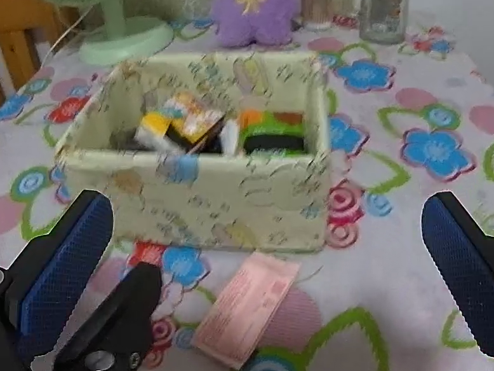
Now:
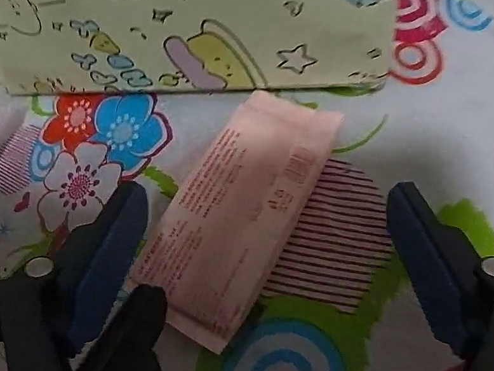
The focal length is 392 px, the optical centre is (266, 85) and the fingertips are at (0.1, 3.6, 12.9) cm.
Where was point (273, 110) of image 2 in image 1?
[265, 261]
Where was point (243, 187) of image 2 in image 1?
[249, 297]
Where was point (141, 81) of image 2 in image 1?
[193, 242]
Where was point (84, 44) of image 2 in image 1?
[167, 221]
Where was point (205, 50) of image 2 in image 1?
[233, 231]
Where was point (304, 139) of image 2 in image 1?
[280, 276]
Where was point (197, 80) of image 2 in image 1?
[225, 244]
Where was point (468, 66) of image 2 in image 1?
[373, 238]
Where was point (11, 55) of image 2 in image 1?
[117, 218]
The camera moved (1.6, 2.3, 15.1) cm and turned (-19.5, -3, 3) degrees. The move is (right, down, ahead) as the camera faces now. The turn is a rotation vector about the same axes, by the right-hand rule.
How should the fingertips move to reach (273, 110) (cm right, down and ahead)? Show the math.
Match in image 1: (265, 261)
Lens distortion: significant, but it mostly cancels in the depth
With the camera's turn undone = (265, 261) rotated by (19.5, 3, -3) degrees = (290, 117)
Parallax in x = 290 − 273 = 17 px
Pixels from centre = 290 − 266 = 24 px
Depth = (focal length × move right − pixels from centre × move ahead) ÷ parallax = (392 × 1.6 − 24 × 15.1) ÷ 17 = (627.2 − 362.4) ÷ 17 = 264.8 ÷ 17 = 15.6 cm
Right of the camera = (x − centre x) × depth ÷ focal length = (273 − 266) × 15.6 ÷ 392 = 0.3 cm
Down from the camera = (y − centre y) × depth ÷ focal length = (110 − 85) × 15.6 ÷ 392 = 1.0 cm
From the fingertips = (right, down, depth) − fingertips = (0.3, 1.0, 15.6) − (0.1, 3.6, 12.9) = (0.2, -2.6, 2.7) cm
Is that point where the fingertips would close? no
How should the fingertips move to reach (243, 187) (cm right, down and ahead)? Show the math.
Match in image 1: (249, 297)
Lens distortion: too large to triangulate
Depth by eye ≈ 12.5 cm
Right of the camera = (x − centre x) × depth ÷ focal length = (243 − 266) × 12.5 ÷ 392 = -0.7 cm
Down from the camera = (y − centre y) × depth ÷ focal length = (187 − 85) × 12.5 ÷ 392 = 3.3 cm
From the fingertips = (right, down, depth) − fingertips = (-0.7, 3.3, 12.5) − (0.1, 3.6, 12.9) = (-0.8, -0.3, -0.4) cm
Is that point where the fingertips would close? yes
